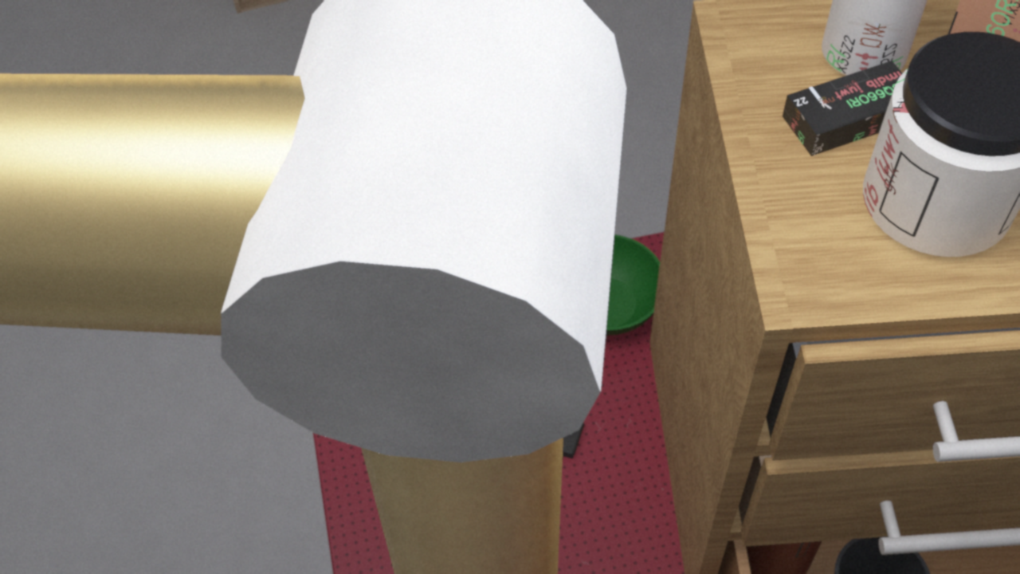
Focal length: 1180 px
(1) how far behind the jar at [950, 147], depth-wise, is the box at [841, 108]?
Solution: around 10.2 cm
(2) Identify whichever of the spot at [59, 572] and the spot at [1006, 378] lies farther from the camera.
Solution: the spot at [59, 572]
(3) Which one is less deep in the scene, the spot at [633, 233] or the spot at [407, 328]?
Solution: the spot at [407, 328]
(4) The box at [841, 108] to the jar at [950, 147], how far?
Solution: around 11.1 cm
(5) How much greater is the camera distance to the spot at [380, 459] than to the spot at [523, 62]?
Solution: around 9.7 cm
